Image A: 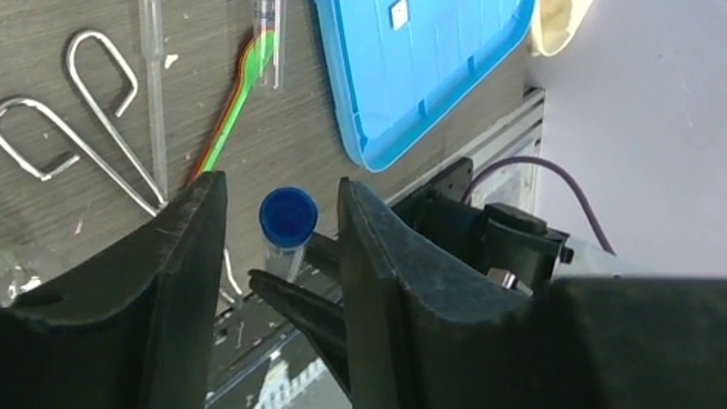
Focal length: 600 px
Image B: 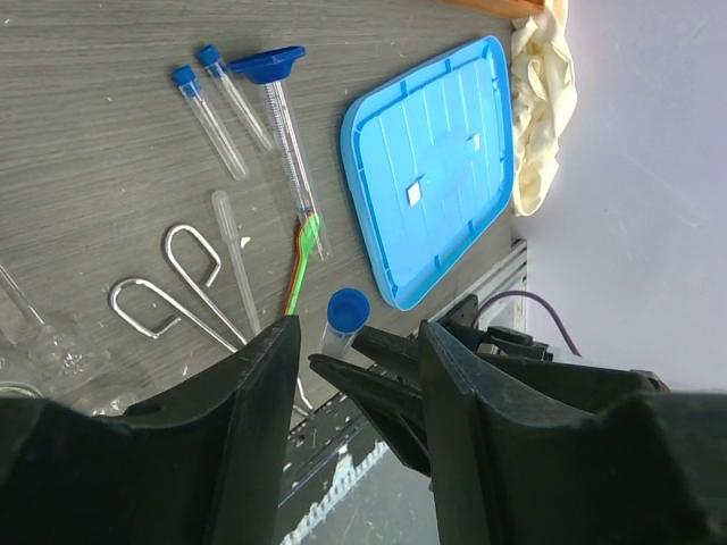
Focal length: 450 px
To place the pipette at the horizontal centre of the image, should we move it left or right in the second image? right
